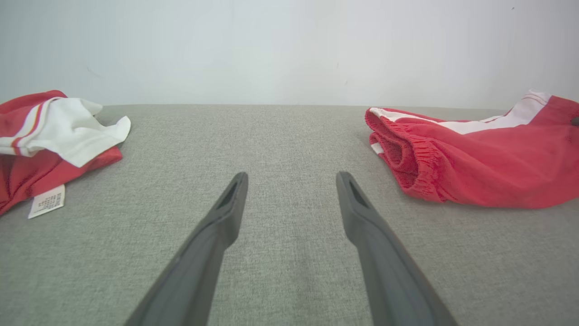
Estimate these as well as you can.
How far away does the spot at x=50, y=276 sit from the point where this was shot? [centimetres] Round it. 14 cm
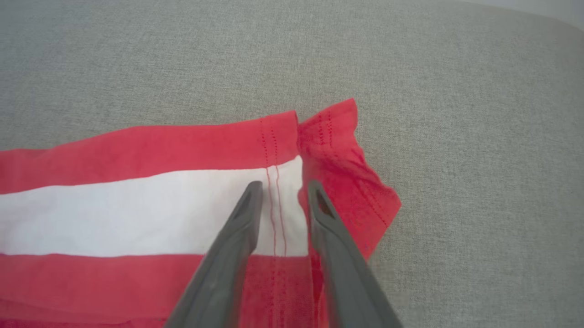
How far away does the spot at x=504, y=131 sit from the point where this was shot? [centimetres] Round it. 17 cm
